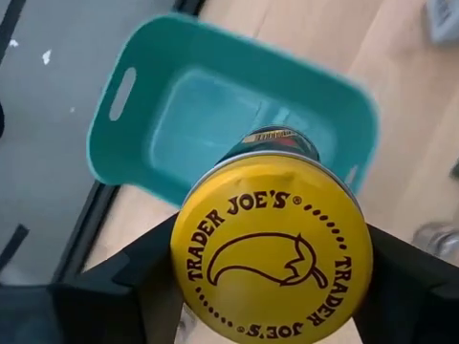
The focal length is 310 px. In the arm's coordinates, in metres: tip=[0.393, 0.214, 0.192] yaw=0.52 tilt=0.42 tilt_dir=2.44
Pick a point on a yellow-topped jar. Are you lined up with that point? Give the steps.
Yellow-topped jar: pixel (270, 250)
Going straight down, the gripper lands at: (260, 229)
Offset right in the picture ≈ 0.005 m
Offset up in the picture ≈ 0.001 m
Picture right, in the arm's axes = (cos(yaw), sin(yaw)) = (cos(0.52), sin(0.52)) = (0.868, 0.497)
Picture up, in the arm's axes = (-sin(yaw), cos(yaw)) = (-0.497, 0.868)
Move = offset right * picture right + offset up * picture up = 0.005 * (0.868, 0.497) + 0.001 * (-0.497, 0.868) = (0.004, 0.003) m
New position = tip + move = (0.393, 0.214) + (0.004, 0.003) = (0.397, 0.217) m
Distance to move = sqrt(0.004^2 + 0.003^2) = 0.005 m
Lined up (within 0.02 m)? 0.005 < 0.02, so yes
